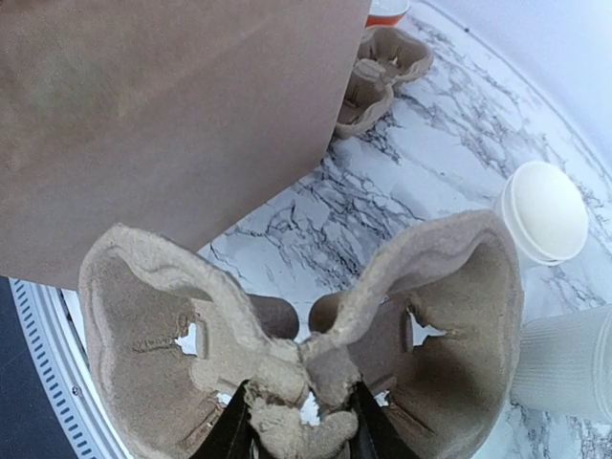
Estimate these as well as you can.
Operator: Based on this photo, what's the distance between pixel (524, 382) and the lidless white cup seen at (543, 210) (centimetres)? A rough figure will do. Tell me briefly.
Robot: 17cm or so.
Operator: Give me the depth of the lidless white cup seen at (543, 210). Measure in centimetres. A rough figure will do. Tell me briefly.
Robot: Roughly 22cm.
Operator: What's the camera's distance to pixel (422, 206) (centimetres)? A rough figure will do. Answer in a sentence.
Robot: Its depth is about 35cm.
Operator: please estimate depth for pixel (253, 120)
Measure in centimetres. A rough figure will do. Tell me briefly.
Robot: 21cm, roughly.
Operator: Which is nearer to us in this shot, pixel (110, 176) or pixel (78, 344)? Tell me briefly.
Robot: Pixel (110, 176), it seems.
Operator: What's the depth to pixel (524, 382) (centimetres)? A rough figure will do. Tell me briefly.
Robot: Approximately 25cm.
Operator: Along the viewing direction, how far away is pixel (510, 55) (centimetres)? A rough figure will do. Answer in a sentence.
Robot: That's 45cm.
